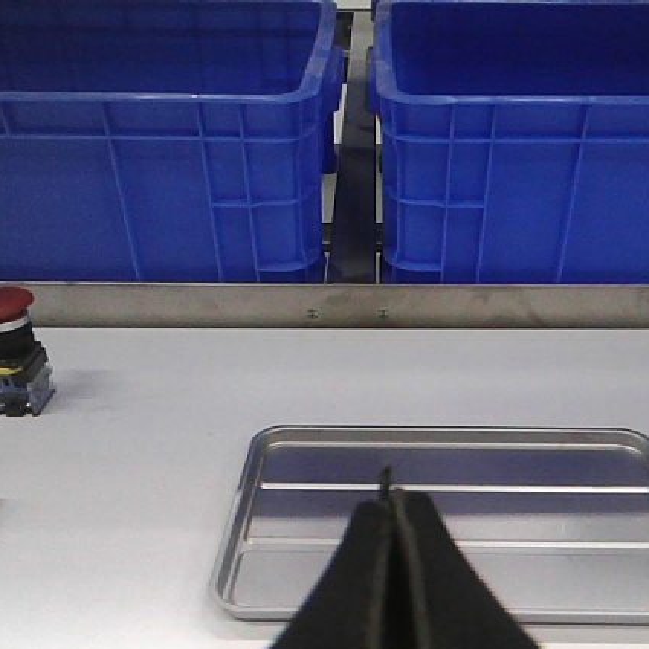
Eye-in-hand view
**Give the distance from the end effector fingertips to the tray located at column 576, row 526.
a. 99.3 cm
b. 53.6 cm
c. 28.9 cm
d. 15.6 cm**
c

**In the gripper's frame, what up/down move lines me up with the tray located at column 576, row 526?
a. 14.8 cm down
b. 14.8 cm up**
a

